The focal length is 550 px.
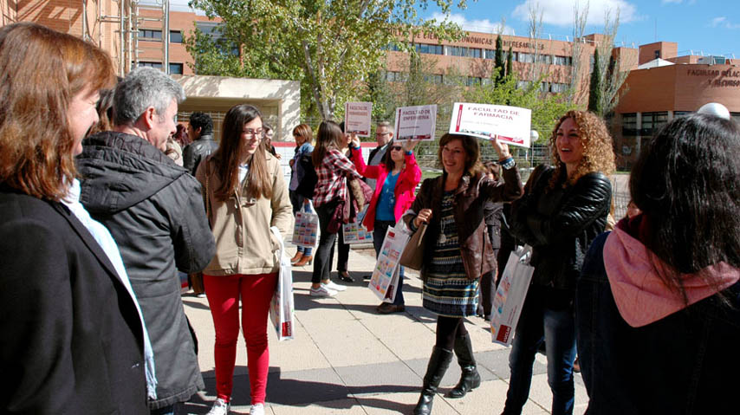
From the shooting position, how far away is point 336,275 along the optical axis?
24.9ft

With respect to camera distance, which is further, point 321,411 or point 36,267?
point 321,411

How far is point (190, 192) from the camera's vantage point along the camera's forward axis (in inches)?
92.2

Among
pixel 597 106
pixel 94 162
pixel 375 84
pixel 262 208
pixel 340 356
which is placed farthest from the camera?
pixel 597 106

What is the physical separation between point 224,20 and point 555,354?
26079mm

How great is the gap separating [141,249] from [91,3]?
48.3 feet

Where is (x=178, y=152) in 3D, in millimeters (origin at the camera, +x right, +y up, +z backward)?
(-2077, 603, -5977)

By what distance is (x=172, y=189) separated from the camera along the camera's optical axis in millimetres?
2242

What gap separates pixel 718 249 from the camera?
1343 mm

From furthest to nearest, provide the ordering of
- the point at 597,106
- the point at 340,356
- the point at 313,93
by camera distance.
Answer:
the point at 597,106 → the point at 313,93 → the point at 340,356

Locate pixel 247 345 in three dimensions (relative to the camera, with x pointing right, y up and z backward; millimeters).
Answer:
(-763, -858, -3424)

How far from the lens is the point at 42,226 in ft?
4.04

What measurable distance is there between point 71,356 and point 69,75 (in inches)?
26.3

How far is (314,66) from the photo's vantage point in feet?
80.2

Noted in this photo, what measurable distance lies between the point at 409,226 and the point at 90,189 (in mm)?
2195

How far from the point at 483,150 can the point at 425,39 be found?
123 ft

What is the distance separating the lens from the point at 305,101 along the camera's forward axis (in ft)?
105

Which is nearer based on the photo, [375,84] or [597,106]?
[375,84]

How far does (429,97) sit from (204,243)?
39621mm

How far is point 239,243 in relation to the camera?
3.36 meters

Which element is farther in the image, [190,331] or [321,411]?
[321,411]

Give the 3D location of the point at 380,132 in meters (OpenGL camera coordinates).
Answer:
(0.14, 0.98, -7.12)

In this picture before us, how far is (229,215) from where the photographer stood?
3418 mm
